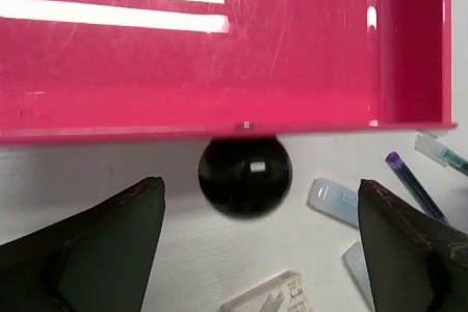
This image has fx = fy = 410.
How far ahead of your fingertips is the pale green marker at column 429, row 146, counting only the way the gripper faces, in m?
0.150 m.
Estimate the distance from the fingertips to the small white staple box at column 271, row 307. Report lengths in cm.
14.7 cm.
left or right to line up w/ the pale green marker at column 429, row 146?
Right.
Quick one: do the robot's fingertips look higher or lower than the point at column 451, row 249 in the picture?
Higher.
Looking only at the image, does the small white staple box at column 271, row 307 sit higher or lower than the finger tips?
Lower.
